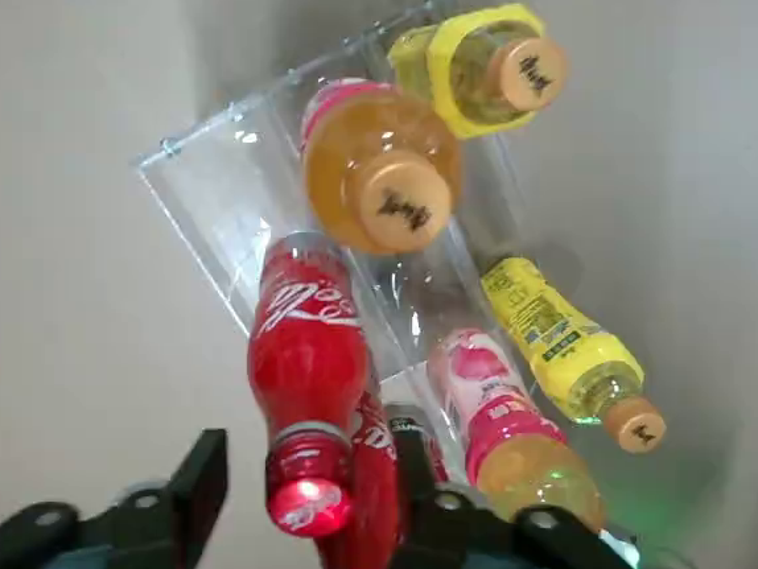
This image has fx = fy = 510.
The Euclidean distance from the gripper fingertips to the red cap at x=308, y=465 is 0.5 centimetres.
